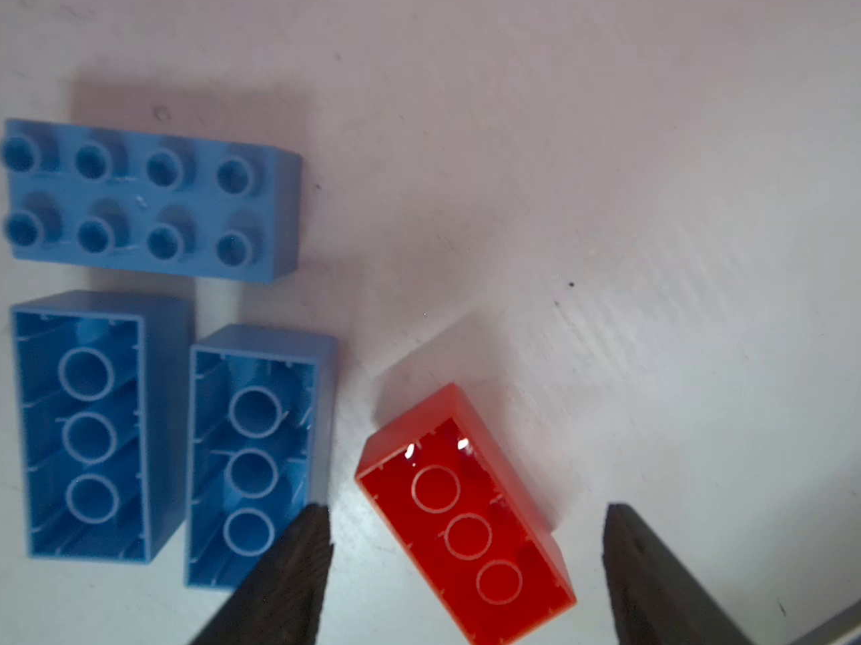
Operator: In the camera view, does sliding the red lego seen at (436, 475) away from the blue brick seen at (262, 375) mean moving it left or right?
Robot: Right
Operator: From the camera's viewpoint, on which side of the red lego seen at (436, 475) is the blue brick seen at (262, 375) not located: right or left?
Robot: Right
